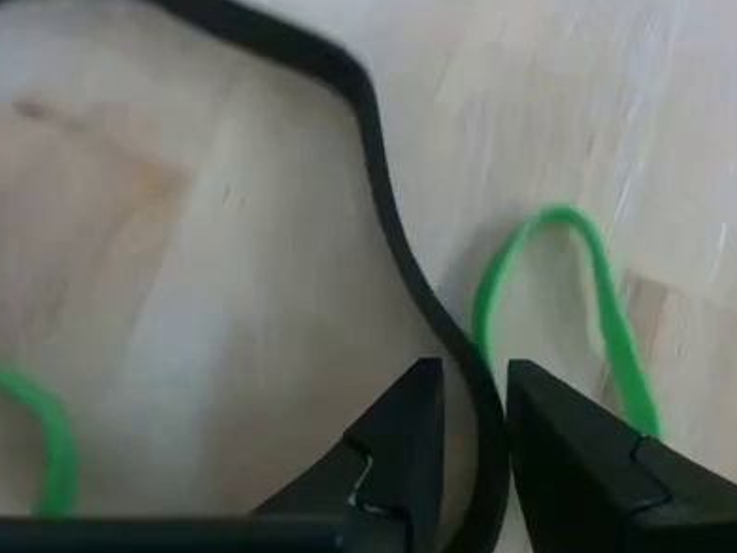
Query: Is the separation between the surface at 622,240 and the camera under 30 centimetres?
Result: Yes
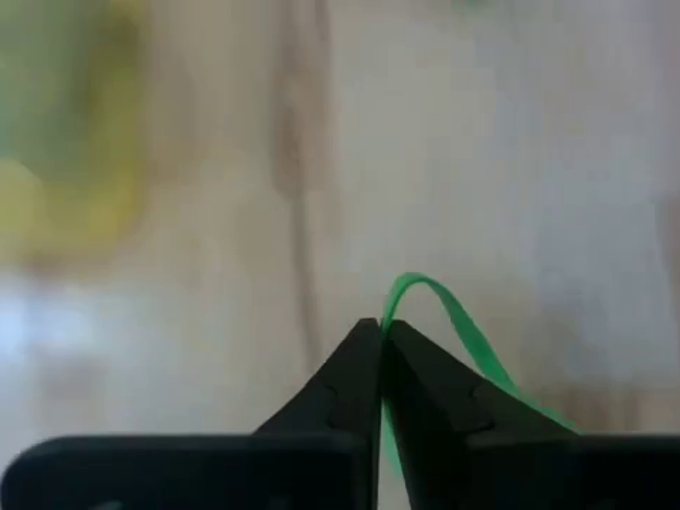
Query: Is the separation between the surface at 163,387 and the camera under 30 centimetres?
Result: Yes
